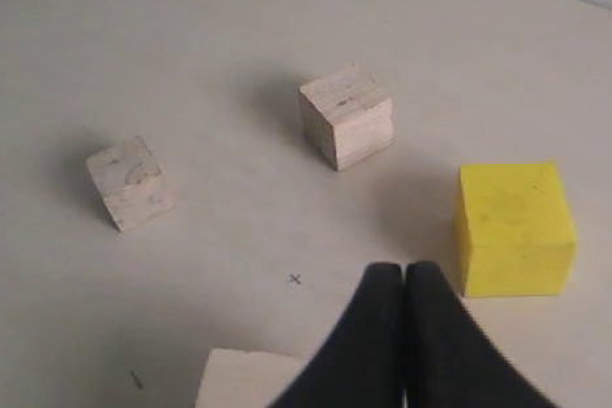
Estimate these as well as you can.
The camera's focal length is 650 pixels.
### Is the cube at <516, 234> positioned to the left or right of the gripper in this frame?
right

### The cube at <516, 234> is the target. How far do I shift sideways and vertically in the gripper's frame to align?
right by 70 millimetres, down by 112 millimetres

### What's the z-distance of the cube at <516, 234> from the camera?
about 372 millimetres

